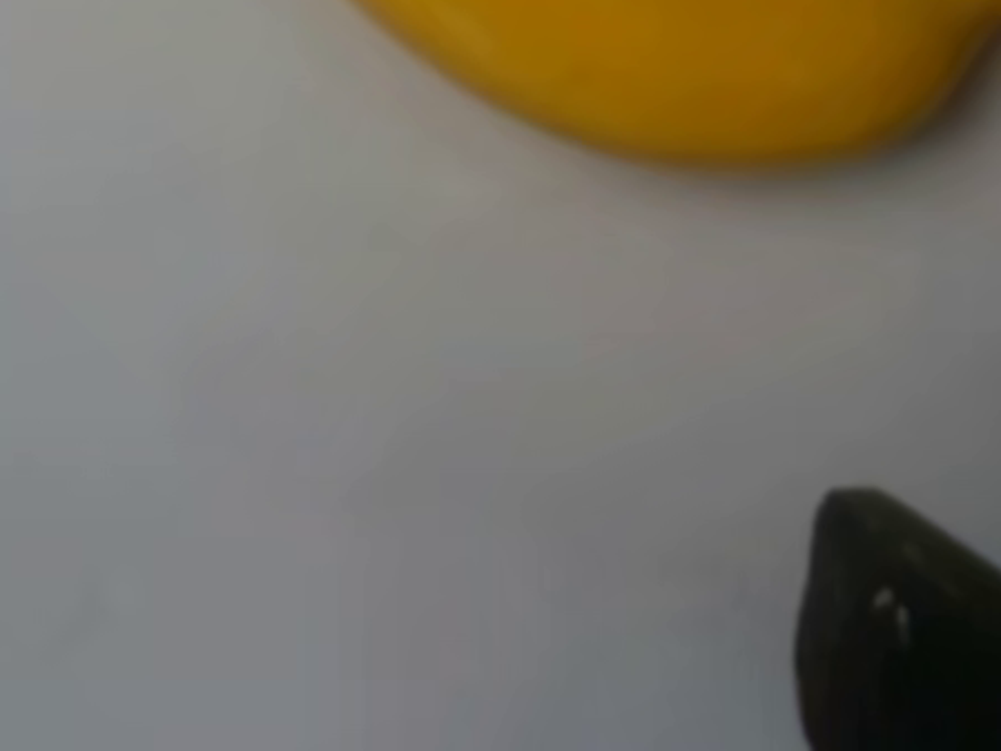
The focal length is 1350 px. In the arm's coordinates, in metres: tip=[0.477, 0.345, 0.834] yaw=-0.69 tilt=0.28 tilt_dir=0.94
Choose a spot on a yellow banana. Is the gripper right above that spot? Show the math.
Yellow banana: at (645, 27)
Where the gripper would land: (337, 315)
Error right in the image ≈ 0.046 m
Error up in the image ≈ 0.048 m
Image right, in the arm's axes = (cos(yaw), sin(yaw)) = (cos(-0.69), sin(-0.69)) = (0.771, -0.637)
Image up, in the arm's axes = (-sin(yaw), cos(yaw)) = (0.637, 0.771)
Move = error right × image right + error up × image up = 0.046 × (0.771, -0.637) + 0.048 × (0.637, 0.771) = (0.066, 0.008) m
Goal = tip + move = (0.477, 0.345) + (0.066, 0.008) = (0.543, 0.353) m
Distance to move = √(0.066² + 0.008²) = 0.066 m
Lined up (within 0.02 m)? 0.066 ≥ 0.02, so no
